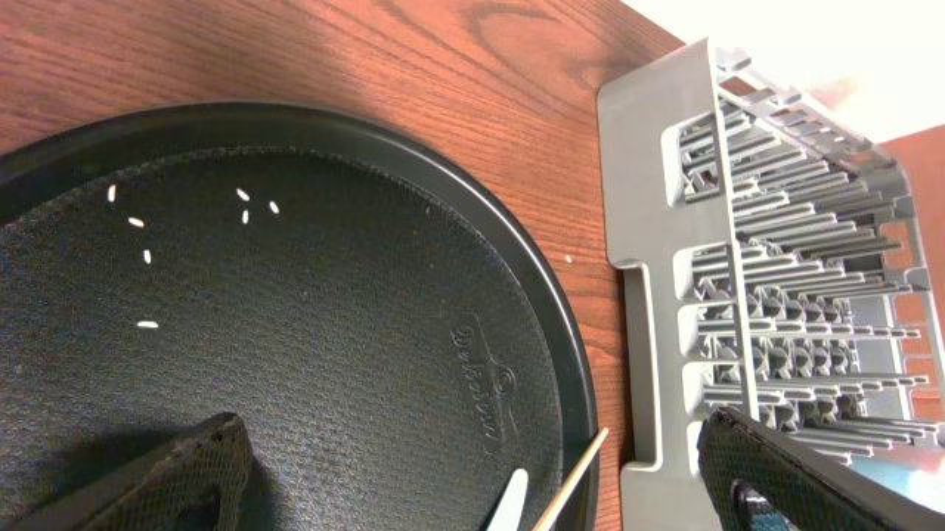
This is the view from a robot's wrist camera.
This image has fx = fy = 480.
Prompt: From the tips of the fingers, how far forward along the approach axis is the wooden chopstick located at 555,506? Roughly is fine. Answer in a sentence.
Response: Depth-wise, along the approach, the wooden chopstick located at 555,506 lies in front of the fingers by 5in.

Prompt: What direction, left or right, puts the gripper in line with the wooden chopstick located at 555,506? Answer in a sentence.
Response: Horizontally, the wooden chopstick located at 555,506 is offset from the gripper to the right.

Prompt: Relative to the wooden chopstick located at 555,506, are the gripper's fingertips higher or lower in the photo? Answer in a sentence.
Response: The gripper's fingertips are higher in the photo.

